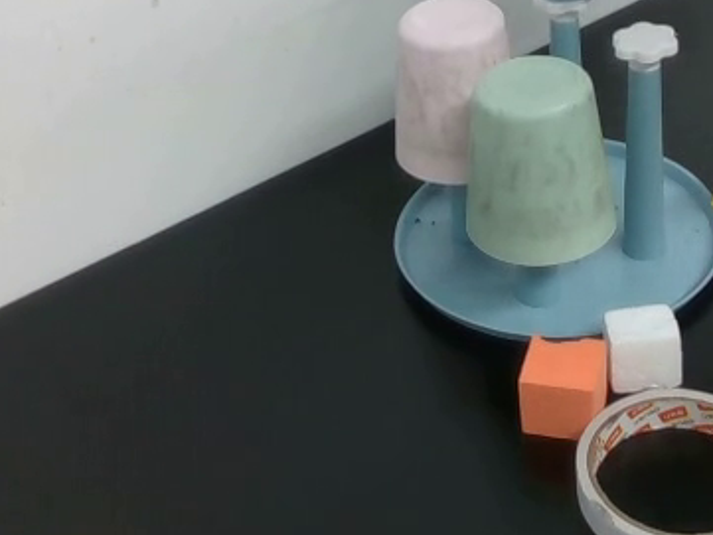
[request] I want to know how far the tape roll at (670, 480) is from the camera. (in cm)
[reply] Close to 56.9 cm.
[request] I want to know how far point (476, 30) is from the camera. (in cm)
[reply] Close to 64.3 cm.
[request] I want to know how far point (467, 97) is from the camera. (in cm)
[reply] Close to 65.2 cm.
[request] I want to know how far point (498, 186) is from the camera. (in cm)
[reply] Close to 59.9 cm.
